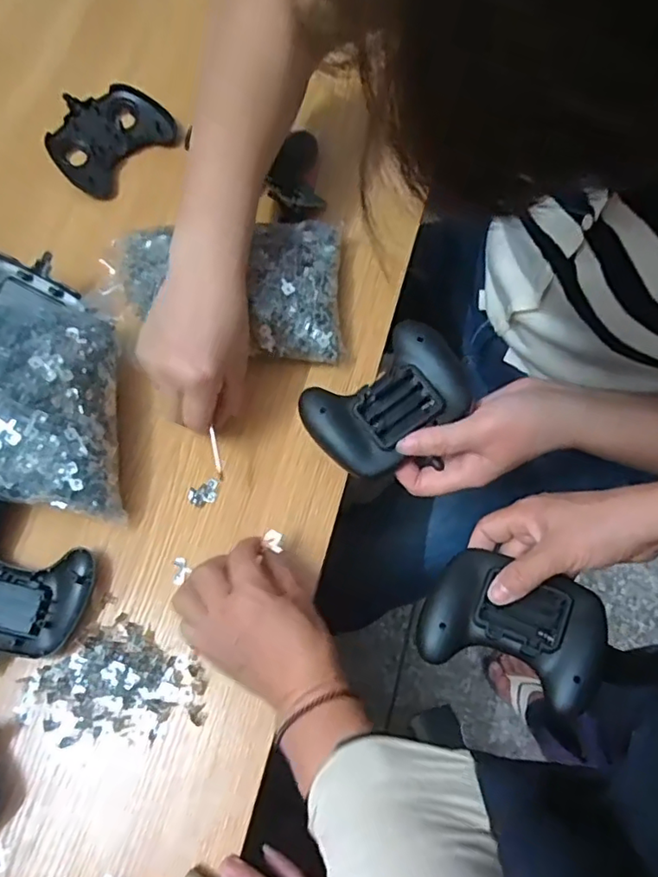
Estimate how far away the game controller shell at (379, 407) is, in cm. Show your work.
Endpoints: (323, 451), (457, 355)
Physical size ≈ 12.5 cm
Size in pixels = √((457 − 323)² + (451 − 355)²) = 165 px
Focal length ≈ 570 px
Distance from the camera = focal length × physical size ÷ size in pixels = 570 × 12.5 ÷ 165 = 43.2 cm
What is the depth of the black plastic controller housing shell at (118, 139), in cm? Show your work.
Endpoints: (57, 168), (156, 101)
Physical size ≈ 11.8 cm
Size in pixels = √((156 − 57)² + (168 − 101)²) = 120 px
Distance from the camera = focal length × physical size ÷ size in pixels = 570 × 11.8 ÷ 120 = 56.0 cm
